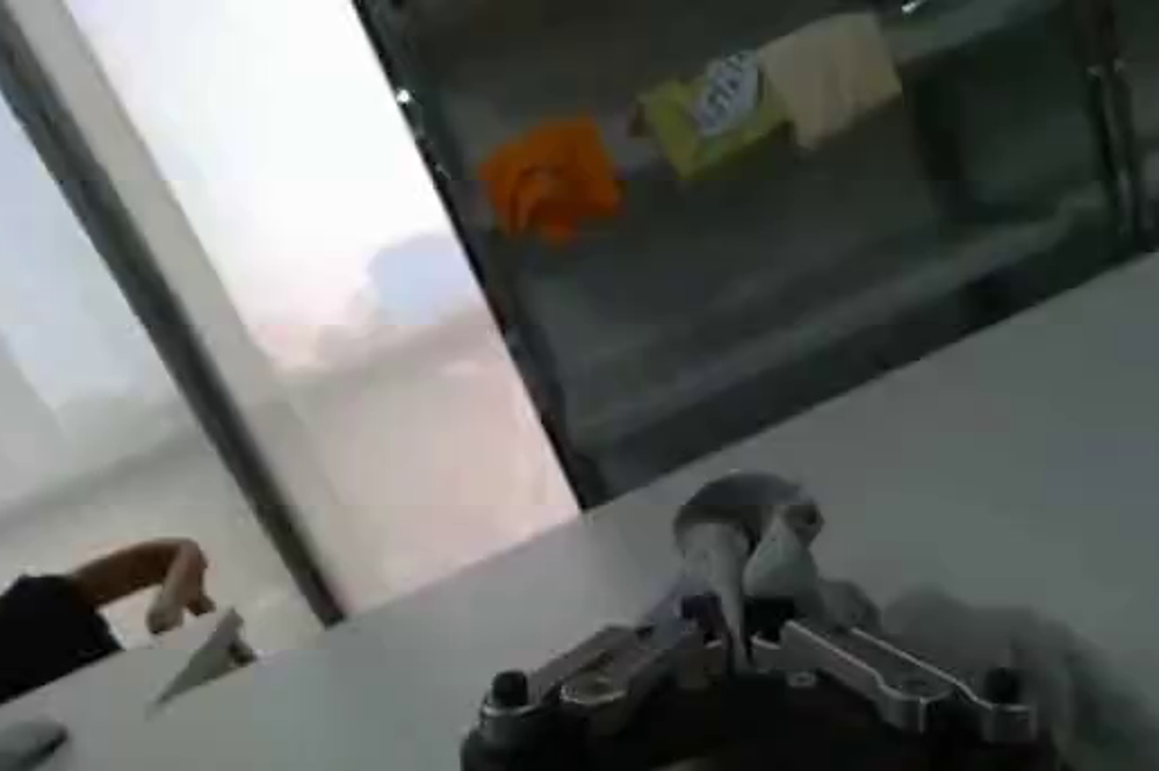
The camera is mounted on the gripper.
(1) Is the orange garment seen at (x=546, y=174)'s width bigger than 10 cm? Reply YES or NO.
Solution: YES
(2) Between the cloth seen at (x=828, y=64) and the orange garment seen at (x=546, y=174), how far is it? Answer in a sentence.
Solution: The actual distance between the orange garment seen at (x=546, y=174) and the cloth seen at (x=828, y=64) is close to 45.2 cm.
